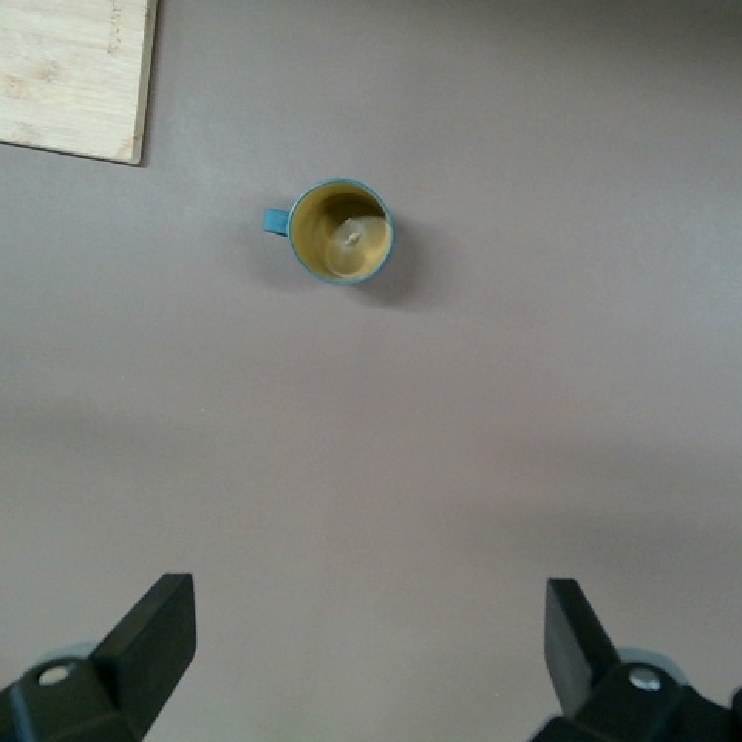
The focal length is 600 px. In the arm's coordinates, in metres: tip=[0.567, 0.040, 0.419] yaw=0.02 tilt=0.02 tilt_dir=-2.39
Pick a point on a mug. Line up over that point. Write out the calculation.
Mug: at (337, 228)
Going straight down, the gripper lands at: (406, 379)
Offset right in the picture: about -0.061 m
Offset up in the picture: about 0.143 m
Picture right, in the arm's axes = (cos(yaw), sin(yaw)) = (cos(0.02), sin(0.02)) = (1.000, 0.020)
Picture up, in the arm's axes = (-sin(yaw), cos(yaw)) = (-0.020, 1.000)
Move = offset right * picture right + offset up * picture up = -0.061 * (1.000, 0.020) + 0.143 * (-0.020, 1.000) = (-0.064, 0.142) m
New position = tip + move = (0.567, 0.040) + (-0.064, 0.142) = (0.503, 0.182) m
Length of the move = sqrt((-0.064)^2 + 0.142^2) = 0.156 m
Lined up before moving (within 0.02 m)? 0.156 >= 0.02, so no
